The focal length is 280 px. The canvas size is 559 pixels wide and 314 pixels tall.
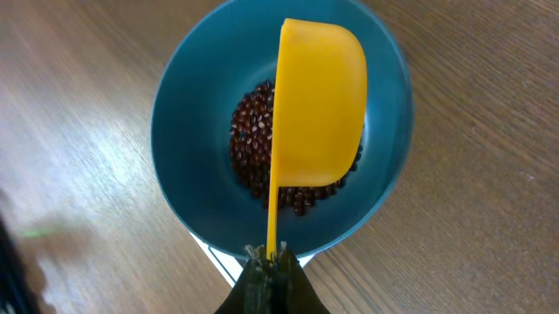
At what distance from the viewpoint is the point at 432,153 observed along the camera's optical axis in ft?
0.75

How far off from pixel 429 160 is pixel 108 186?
35.3 cm

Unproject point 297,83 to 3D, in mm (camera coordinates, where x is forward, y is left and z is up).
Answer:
(99, -7, 26)

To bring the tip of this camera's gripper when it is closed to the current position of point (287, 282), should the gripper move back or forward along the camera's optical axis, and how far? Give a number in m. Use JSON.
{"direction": "back", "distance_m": 0.027}

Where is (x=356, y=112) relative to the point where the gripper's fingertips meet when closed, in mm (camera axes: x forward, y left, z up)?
(10, -30, 51)

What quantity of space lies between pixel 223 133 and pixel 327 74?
0.16 metres

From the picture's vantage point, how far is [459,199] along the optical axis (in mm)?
218

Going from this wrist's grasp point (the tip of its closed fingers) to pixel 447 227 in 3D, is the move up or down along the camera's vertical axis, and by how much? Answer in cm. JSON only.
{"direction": "down", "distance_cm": 2.0}

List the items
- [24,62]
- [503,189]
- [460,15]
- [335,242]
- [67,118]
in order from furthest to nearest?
[24,62]
[67,118]
[460,15]
[503,189]
[335,242]

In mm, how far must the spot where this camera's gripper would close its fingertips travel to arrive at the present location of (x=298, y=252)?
67

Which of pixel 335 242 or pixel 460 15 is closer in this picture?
pixel 335 242

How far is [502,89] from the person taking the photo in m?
0.22

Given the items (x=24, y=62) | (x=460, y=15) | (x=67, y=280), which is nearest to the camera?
(x=460, y=15)

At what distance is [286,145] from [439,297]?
0.20 m

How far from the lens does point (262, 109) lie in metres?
0.24

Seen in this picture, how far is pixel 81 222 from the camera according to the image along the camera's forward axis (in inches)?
14.07

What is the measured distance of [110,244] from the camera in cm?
33.6

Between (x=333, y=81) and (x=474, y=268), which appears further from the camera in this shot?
(x=474, y=268)

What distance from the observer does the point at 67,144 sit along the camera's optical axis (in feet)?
1.26

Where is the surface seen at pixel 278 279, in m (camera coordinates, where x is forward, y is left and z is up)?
(0.073, 0.000, -0.032)

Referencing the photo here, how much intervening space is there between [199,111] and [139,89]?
6.57 inches

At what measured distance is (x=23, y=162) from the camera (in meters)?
0.41

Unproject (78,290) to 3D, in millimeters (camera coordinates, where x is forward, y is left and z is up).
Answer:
(347, 246, -165)

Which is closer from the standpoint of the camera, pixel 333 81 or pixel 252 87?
pixel 333 81

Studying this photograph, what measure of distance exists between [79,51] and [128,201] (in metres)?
0.24

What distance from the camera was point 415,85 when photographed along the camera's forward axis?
23.9 centimetres

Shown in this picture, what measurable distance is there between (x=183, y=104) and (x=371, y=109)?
0.14 meters
